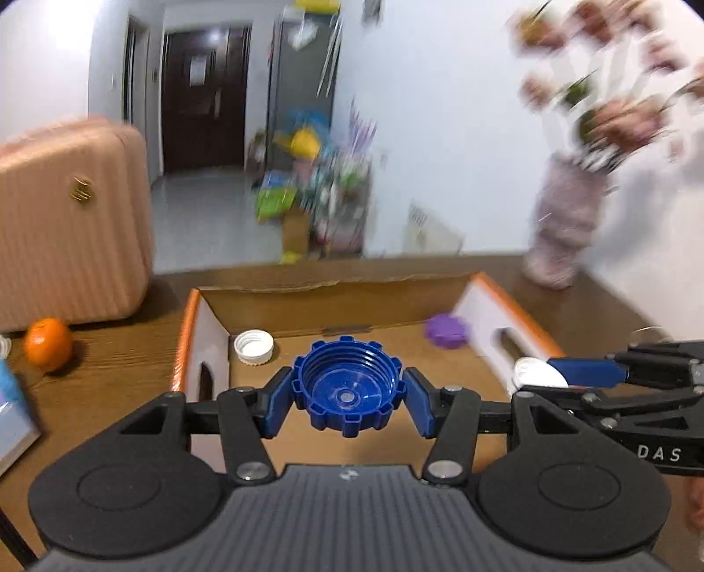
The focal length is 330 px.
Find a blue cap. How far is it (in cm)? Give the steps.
Location: (348, 384)
Opposite edges: (294, 397), (400, 376)
Size in pixels = √((400 - 294)² + (397 - 376)²) = 108 px
Physical size ≈ 4.5 cm
Depth = focal length · physical size / size in pixels = 330 · 4.5 / 108 = 13.8 cm
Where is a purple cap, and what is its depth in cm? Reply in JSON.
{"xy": [445, 330], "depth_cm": 37.5}
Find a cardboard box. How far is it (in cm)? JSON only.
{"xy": [387, 312], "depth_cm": 39.3}
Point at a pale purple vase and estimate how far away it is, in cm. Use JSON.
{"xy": [573, 193], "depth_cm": 44.6}
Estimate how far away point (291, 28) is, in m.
2.07
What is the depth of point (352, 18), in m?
1.90
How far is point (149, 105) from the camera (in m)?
3.00
